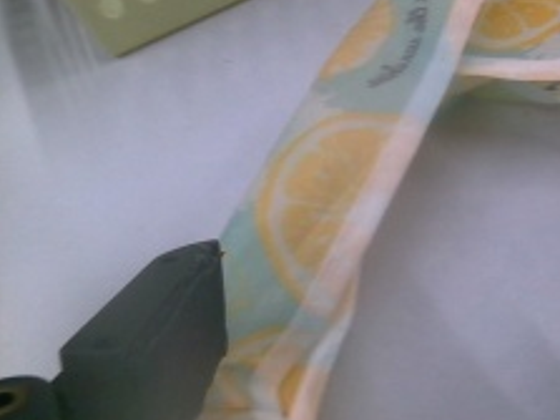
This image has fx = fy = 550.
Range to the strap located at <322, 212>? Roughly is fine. Estimated at 0.12 m.
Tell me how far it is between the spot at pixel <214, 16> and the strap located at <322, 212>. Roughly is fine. Close to 0.16 m.
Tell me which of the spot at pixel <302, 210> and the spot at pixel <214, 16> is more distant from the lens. The spot at pixel <214, 16>, it's more distant.
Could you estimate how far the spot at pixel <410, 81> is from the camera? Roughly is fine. Roughly 0.13 m from the viewpoint.
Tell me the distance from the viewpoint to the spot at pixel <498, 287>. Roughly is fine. That's 0.13 m.
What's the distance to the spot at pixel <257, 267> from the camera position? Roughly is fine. Close to 0.12 m.
